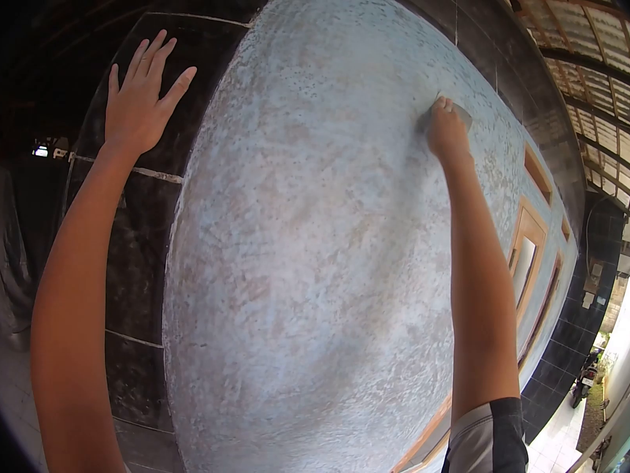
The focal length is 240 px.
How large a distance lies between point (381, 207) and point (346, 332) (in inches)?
8.95

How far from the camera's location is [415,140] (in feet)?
1.24

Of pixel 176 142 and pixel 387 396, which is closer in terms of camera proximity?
pixel 176 142

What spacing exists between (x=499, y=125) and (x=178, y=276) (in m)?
0.80

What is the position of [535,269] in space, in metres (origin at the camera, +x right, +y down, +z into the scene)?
(0.989, 0.143, 0.744)

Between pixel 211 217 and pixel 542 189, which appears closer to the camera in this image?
pixel 211 217

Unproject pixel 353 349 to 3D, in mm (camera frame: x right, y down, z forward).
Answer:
(71, 215, 421)

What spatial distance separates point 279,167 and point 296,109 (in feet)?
0.28

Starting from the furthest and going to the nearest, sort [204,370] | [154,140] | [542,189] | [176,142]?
[542,189], [204,370], [176,142], [154,140]

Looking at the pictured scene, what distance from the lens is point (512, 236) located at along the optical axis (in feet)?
1.89

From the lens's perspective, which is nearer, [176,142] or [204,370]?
[176,142]

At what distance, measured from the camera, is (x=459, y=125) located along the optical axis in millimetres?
313

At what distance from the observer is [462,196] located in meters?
0.27

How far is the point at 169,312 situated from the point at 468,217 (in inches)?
16.60

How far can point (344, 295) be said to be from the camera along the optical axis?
1.273 ft

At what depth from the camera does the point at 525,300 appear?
0.75 m

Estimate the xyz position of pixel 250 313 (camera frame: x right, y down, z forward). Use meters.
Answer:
(-0.096, 0.112, 0.337)

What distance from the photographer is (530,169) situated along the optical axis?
0.61 m

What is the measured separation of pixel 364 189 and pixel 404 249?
13.8 cm

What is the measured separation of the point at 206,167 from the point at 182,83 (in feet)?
0.38

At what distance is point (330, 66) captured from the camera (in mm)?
300

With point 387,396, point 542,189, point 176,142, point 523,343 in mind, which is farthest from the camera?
point 523,343

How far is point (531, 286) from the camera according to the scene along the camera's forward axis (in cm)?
75.5
